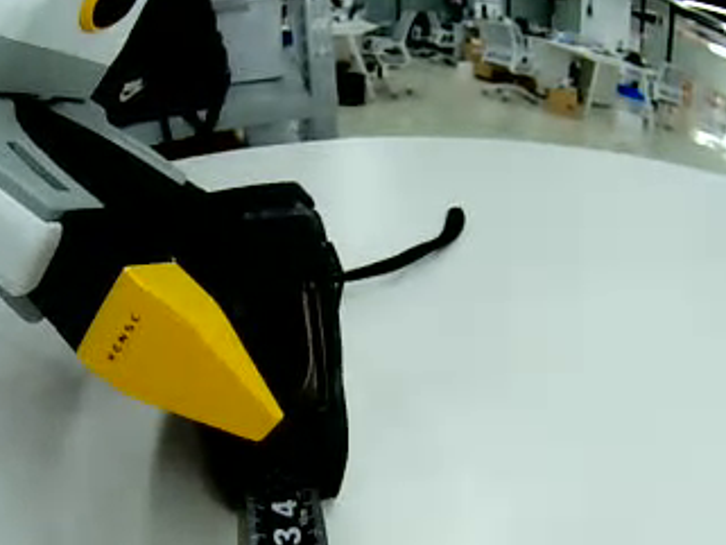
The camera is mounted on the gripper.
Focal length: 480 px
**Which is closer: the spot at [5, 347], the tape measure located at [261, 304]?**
the tape measure located at [261, 304]

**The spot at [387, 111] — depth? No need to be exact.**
approximately 347 cm

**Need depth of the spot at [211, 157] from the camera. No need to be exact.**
approximately 47 cm

